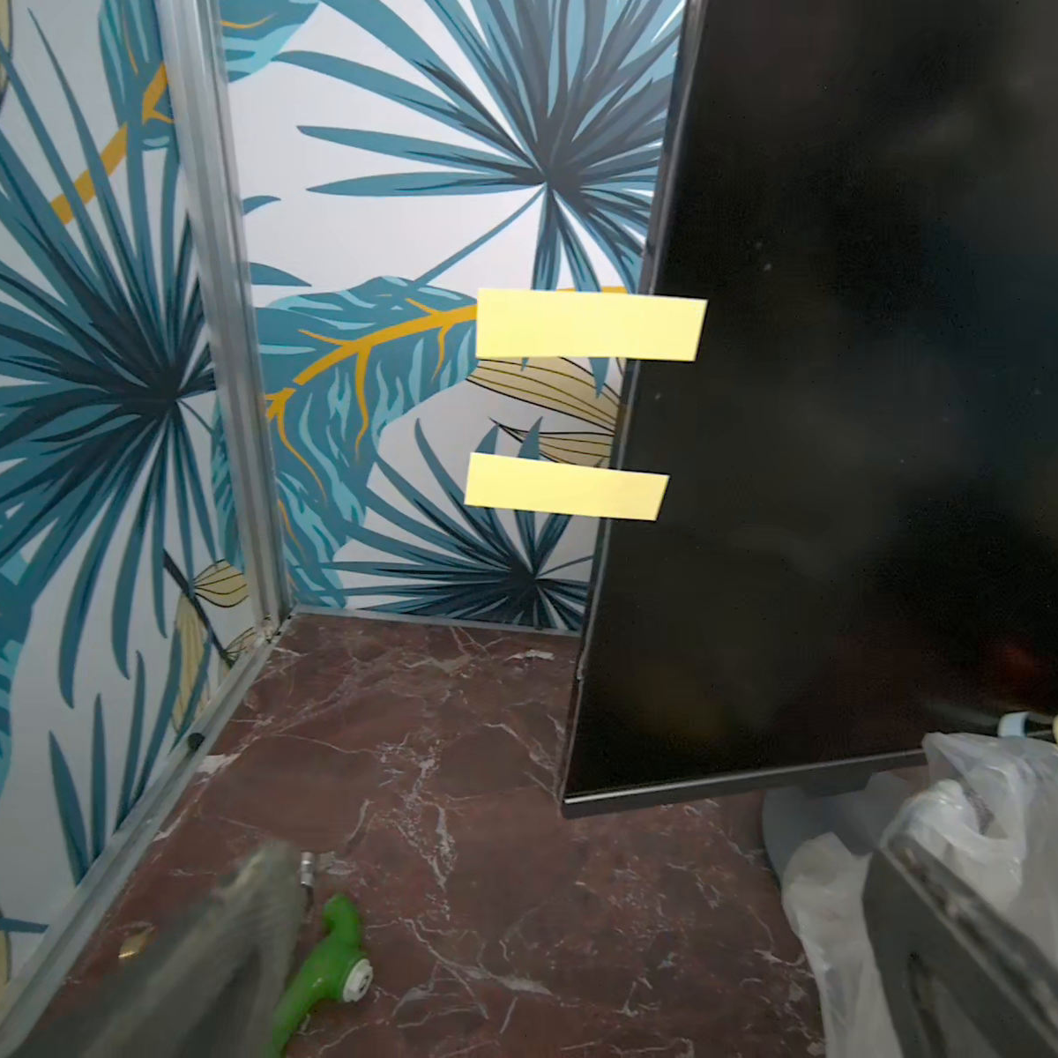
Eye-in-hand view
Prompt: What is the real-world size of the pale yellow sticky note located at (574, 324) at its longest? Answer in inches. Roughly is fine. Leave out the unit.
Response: 3

